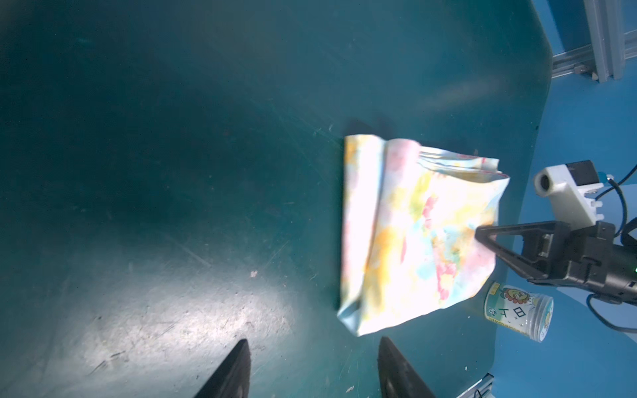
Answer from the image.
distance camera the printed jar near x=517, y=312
418 millimeters

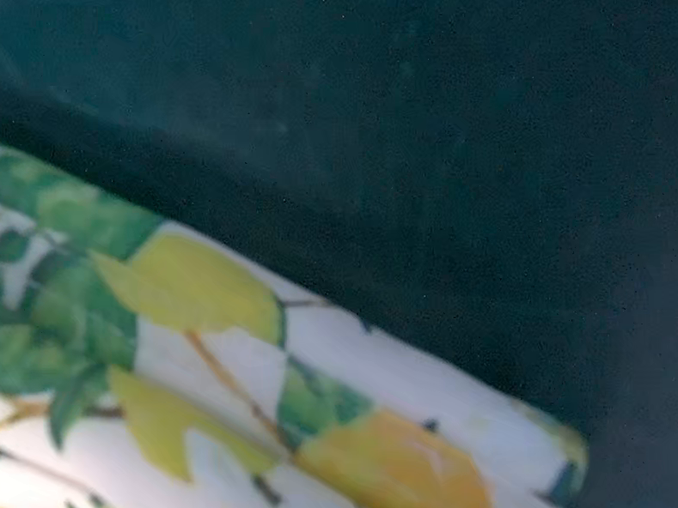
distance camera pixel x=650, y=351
73 millimeters

